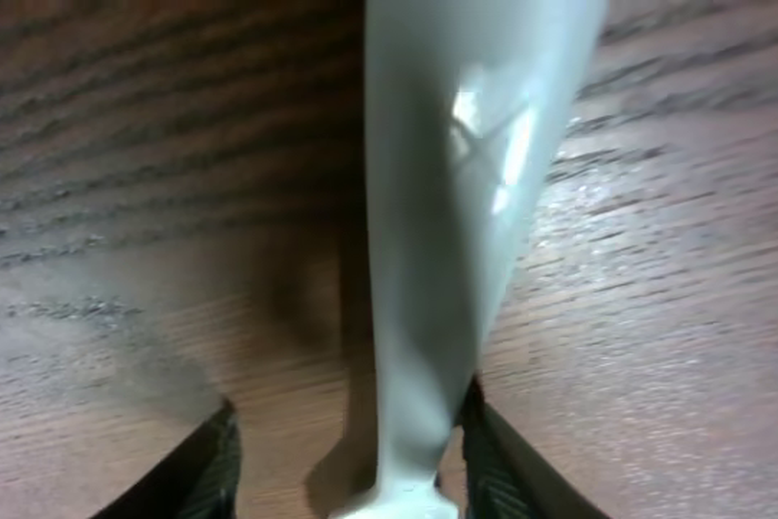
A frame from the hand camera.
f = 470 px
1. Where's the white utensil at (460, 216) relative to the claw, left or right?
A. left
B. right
B
